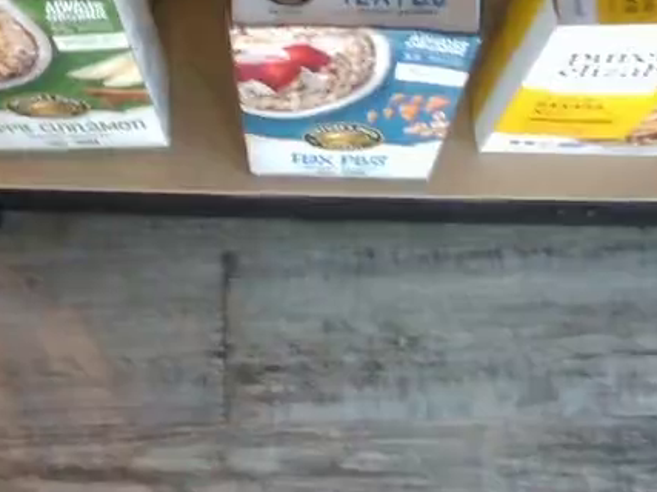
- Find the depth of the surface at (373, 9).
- About 18.4 inches
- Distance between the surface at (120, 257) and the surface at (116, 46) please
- About 9.7 inches
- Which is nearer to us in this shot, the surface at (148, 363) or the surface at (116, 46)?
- The surface at (116, 46)
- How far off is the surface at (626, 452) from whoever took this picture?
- About 27.2 inches
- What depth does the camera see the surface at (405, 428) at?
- About 27.2 inches
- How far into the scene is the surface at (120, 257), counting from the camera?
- About 28.2 inches
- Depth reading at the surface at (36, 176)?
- About 25.4 inches
